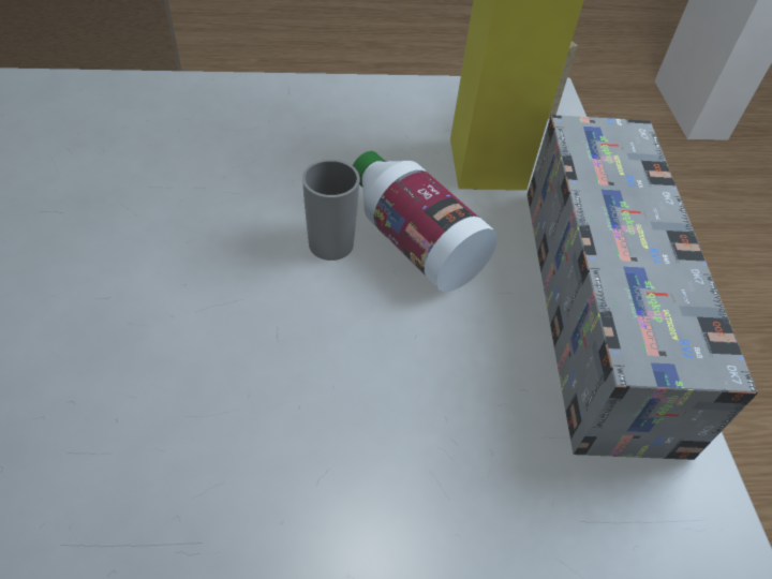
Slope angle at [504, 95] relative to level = 90°
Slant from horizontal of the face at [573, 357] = 90°
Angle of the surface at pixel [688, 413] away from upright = 0°
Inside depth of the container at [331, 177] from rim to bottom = 0.07 metres
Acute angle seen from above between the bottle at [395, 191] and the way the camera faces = 42°
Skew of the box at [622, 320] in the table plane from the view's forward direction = 3°
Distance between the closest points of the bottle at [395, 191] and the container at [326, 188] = 0.01 metres
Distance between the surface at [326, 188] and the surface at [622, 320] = 0.25 metres
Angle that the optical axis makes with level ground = 50°
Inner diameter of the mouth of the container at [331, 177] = 0.04 metres
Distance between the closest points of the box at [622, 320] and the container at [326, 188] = 0.15 metres
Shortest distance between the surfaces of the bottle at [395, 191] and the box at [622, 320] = 0.04 metres
